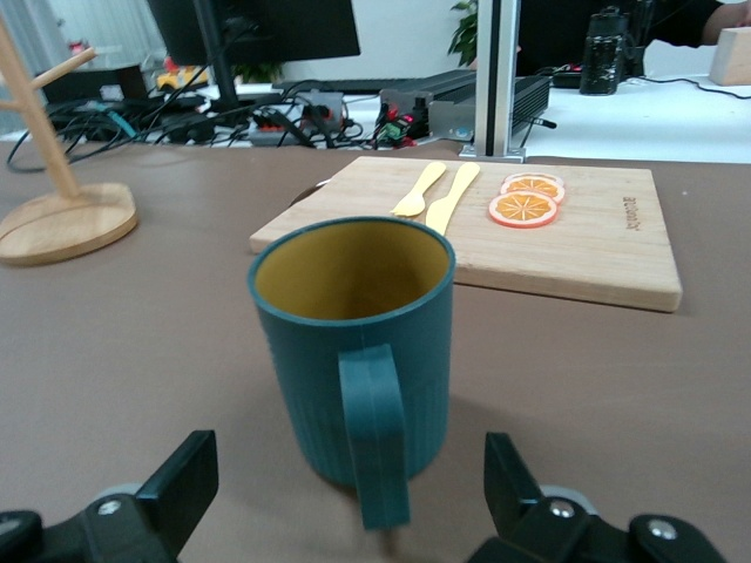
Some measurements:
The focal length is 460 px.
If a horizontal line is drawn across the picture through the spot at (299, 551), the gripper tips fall above it.
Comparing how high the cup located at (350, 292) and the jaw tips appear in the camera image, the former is higher.
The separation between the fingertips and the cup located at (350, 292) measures 0.089 meters.
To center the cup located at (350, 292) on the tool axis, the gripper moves 0.004 meters left and 0.053 meters up.
